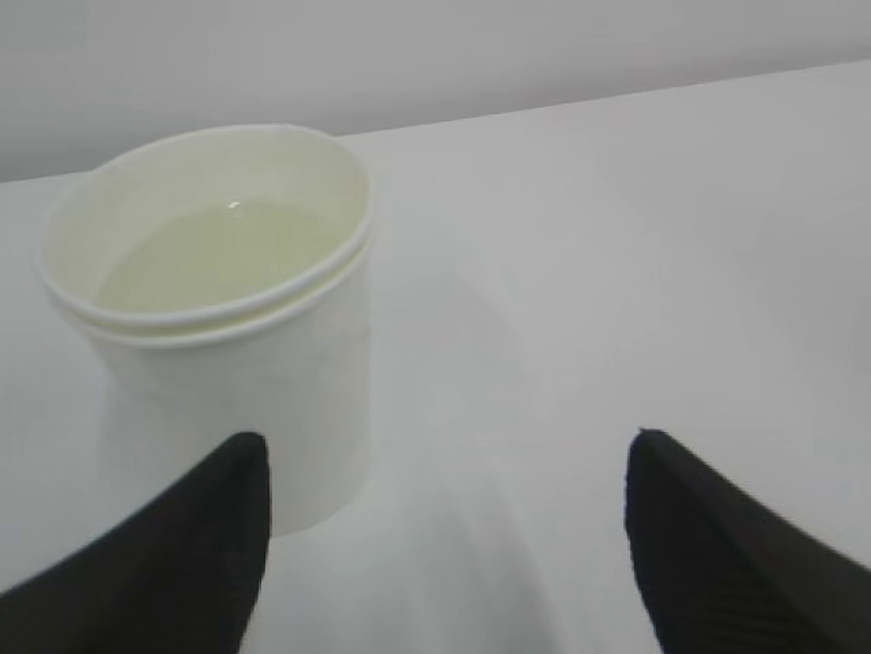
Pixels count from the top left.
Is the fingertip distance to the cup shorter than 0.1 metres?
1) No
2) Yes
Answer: 2) Yes
